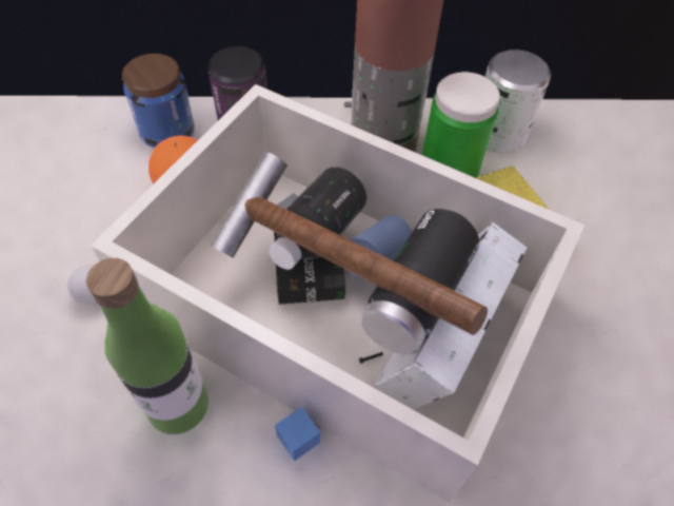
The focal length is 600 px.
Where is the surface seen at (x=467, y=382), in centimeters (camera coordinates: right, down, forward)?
(13.0, 12.9, 60.5)

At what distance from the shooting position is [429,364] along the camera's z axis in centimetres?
50.8

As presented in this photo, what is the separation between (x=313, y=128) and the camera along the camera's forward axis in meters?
0.66

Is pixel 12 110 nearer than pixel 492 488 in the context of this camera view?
No

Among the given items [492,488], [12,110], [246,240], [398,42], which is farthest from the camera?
[12,110]

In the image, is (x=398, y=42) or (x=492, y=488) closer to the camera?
(x=492, y=488)

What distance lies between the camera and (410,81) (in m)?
0.66

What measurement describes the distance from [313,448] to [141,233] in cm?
26.4

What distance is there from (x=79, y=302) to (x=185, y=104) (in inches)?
10.91

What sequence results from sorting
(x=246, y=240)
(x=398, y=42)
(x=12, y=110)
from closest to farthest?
(x=398, y=42)
(x=246, y=240)
(x=12, y=110)

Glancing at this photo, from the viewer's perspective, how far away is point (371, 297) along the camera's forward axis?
521mm

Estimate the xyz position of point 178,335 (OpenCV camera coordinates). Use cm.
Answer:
(-12.4, 6.5, 47.3)

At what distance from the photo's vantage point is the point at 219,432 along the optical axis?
0.57 m

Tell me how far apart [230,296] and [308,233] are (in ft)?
0.49

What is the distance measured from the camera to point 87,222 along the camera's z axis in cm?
71.2

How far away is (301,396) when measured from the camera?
0.54 m

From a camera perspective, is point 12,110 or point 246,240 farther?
point 12,110

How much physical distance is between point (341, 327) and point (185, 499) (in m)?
0.22

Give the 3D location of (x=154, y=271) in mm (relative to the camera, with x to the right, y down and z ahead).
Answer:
(-162, 16, 533)

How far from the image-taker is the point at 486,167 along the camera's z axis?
77.7cm

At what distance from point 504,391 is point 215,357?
281 millimetres

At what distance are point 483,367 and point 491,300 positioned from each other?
9.5 cm

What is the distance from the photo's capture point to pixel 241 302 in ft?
2.14
